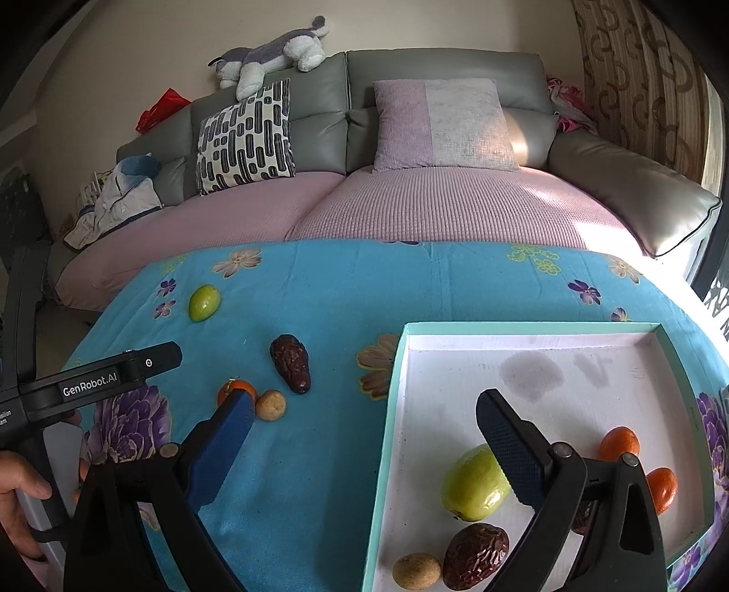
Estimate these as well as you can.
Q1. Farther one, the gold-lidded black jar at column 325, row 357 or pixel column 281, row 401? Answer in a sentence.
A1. No gold-lidded black jar in view, so I can't say.

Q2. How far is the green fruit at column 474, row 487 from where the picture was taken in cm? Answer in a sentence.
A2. The green fruit at column 474, row 487 sits about 11.9 centimeters away.

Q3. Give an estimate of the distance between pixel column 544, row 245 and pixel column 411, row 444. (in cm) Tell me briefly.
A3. Close to 37.8 centimeters.

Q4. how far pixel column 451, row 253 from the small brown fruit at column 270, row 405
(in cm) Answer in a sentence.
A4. I'd say 27.9 centimeters.

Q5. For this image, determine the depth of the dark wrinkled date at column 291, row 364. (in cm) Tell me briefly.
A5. Roughly 22.5 centimeters from the viewpoint.

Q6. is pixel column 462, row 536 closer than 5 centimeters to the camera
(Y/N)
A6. N.

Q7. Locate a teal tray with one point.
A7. column 390, row 426

